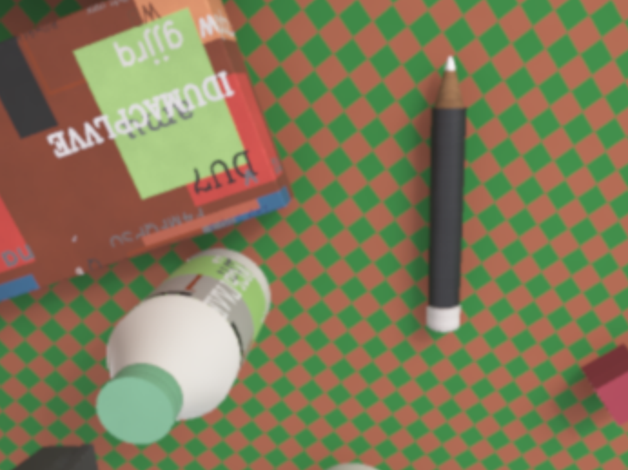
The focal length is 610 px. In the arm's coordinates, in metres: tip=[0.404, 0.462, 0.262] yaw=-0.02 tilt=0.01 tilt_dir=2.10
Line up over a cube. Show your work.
Cube: at (621, 383)
Spot straight below the gripper: (383, 194)
Gap right in the picture ≈ 0.140 m
Gap up in the picture ≈ -0.103 m
Picture right, in the arm's axes = (cos(yaw), sin(yaw)) = (cos(-0.02), sin(-0.02)) = (1.000, -0.020)
Picture up, in the arm's axes = (-sin(yaw), cos(yaw)) = (0.020, 1.000)
Move = gap right × picture right + gap up × picture up = 0.140 × (1.000, -0.020) + (-0.103) × (0.020, 1.000) = (0.138, -0.106) m
New position = tip + move = (0.404, 0.462) + (0.138, -0.106) = (0.542, 0.356) m
Length of the move = √(0.138² + (-0.106)²) = 0.174 m
Already lined up (within 0.02 m)? 0.174 ≥ 0.02, so no
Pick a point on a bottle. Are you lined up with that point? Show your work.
Bottle: at (182, 345)
Spot straight below the gripper: (383, 194)
Gap right in the picture ≈ -0.084 m
Gap up in the picture ≈ -0.046 m
Picture right, in the arm's axes = (cos(yaw), sin(yaw)) = (cos(-0.02), sin(-0.02)) = (1.000, -0.020)
Picture up, in the arm's axes = (-sin(yaw), cos(yaw)) = (0.020, 1.000)
Move = gap right × picture right + gap up × picture up = -0.084 × (1.000, -0.020) + (-0.046) × (0.020, 1.000) = (-0.085, -0.044) m
New position = tip + move = (0.404, 0.462) + (-0.085, -0.044) = (0.319, 0.418) m
Length of the move = √((-0.085)² + (-0.044)²) = 0.096 m
Lined up (within 0.02 m)? 0.096 ≥ 0.02, so no
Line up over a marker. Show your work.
Marker: at (447, 202)
Spot straight below the gripper: (383, 194)
Gap right in the picture ≈ 0.034 m
Gap up in the picture ≈ -0.001 m
Picture right, in the arm's axes = (cos(yaw), sin(yaw)) = (cos(-0.02), sin(-0.02)) = (1.000, -0.020)
Picture up, in the arm's axes = (-sin(yaw), cos(yaw)) = (0.020, 1.000)
Move = gap right × picture right + gap up × picture up = 0.034 × (1.000, -0.020) + (-0.001) × (0.020, 1.000) = (0.034, -0.002) m
New position = tip + move = (0.404, 0.462) + (0.034, -0.002) = (0.438, 0.460) m
Length of the move = √(0.034² + (-0.002)²) = 0.034 m
Already lined up (within 0.02 m)? 0.034 ≥ 0.02, so no
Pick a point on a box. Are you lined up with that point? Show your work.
Box: at (35, 160)
Spot straight below the gripper: (383, 194)
Gap right in the picture ≈ -0.175 m
Gap up in the picture ≈ 0.020 m
Picture right, in the arm's axes = (cos(yaw), sin(yaw)) = (cos(-0.02), sin(-0.02)) = (1.000, -0.020)
Picture up, in the arm's axes = (-sin(yaw), cos(yaw)) = (0.020, 1.000)
Move = gap right × picture right + gap up × picture up = -0.175 × (1.000, -0.020) + 0.020 × (0.020, 1.000) = (-0.175, 0.024) m
New position = tip + move = (0.404, 0.462) + (-0.175, 0.024) = (0.229, 0.486) m
Length of the move = √((-0.175)² + 0.024²) = 0.177 m
Lined up (within 0.02 m)? 0.177 ≥ 0.02, so no
